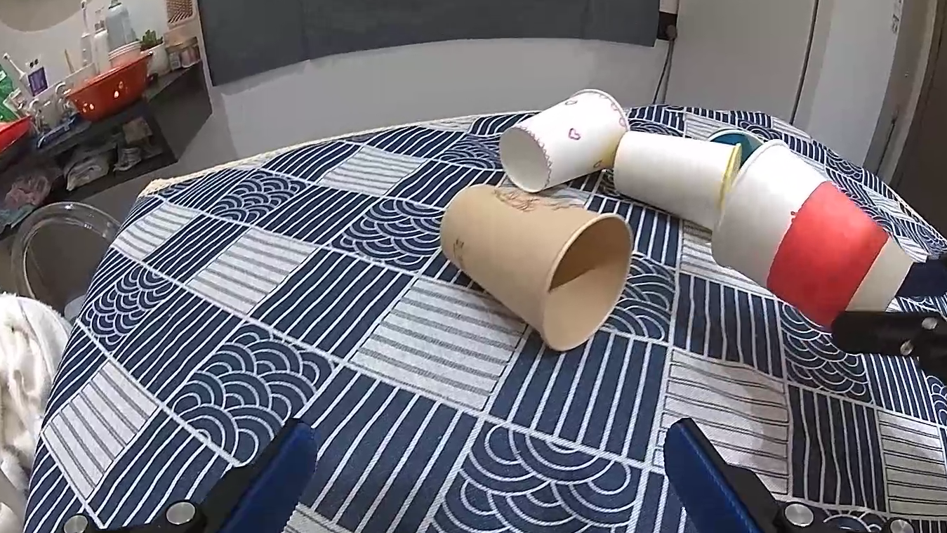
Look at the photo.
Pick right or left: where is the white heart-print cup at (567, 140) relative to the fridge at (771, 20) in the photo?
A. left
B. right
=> A. left
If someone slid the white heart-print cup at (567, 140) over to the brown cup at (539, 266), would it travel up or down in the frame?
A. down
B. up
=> A. down
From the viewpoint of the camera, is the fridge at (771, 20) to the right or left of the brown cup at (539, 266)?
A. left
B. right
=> B. right
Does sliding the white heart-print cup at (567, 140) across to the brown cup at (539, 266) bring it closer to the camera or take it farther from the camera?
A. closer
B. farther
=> A. closer
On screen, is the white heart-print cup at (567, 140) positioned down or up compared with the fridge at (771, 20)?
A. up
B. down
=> B. down
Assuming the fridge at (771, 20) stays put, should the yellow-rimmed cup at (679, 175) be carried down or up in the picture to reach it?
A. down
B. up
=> B. up
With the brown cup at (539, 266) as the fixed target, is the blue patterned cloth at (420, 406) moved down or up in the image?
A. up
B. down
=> A. up
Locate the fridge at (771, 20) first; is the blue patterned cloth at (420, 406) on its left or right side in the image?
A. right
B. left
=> B. left
